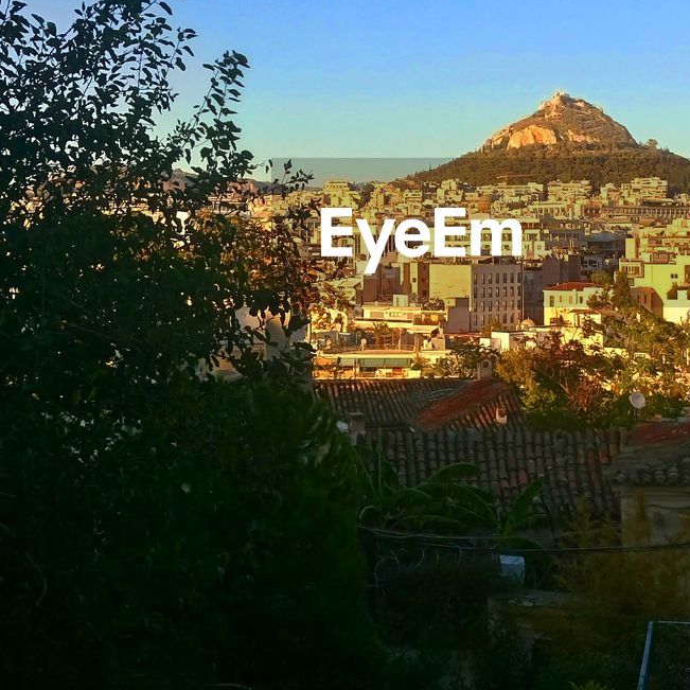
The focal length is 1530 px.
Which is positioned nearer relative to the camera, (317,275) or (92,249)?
(92,249)

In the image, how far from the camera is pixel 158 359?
6.20m

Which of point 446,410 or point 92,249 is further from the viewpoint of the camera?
point 446,410

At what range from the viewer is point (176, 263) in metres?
6.66

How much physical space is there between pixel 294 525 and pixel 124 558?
12.9 feet

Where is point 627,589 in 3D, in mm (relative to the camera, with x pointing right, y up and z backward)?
(2329, -2015, -12624)

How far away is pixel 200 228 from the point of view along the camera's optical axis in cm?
722

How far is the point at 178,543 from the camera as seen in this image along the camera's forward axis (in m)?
7.32

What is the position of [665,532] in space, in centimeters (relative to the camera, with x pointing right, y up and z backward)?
(289, -170, -1380)

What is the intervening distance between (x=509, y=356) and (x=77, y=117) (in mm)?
32631

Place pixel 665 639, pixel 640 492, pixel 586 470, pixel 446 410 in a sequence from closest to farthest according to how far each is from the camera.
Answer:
pixel 665 639 < pixel 640 492 < pixel 586 470 < pixel 446 410

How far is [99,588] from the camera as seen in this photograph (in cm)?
598

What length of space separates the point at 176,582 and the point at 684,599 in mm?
7509

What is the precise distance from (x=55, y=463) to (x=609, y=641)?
23.5ft

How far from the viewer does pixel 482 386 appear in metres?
27.8

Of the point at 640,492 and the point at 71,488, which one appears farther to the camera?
the point at 640,492

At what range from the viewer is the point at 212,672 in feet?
26.6

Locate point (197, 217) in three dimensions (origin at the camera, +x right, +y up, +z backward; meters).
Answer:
(-0.69, 0.59, -7.20)

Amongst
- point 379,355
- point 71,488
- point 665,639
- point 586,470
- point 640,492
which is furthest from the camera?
point 379,355

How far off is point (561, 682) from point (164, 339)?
17.4 feet

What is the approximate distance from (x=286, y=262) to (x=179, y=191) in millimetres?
879

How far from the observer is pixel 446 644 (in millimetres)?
12466

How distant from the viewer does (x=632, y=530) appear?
1392 cm
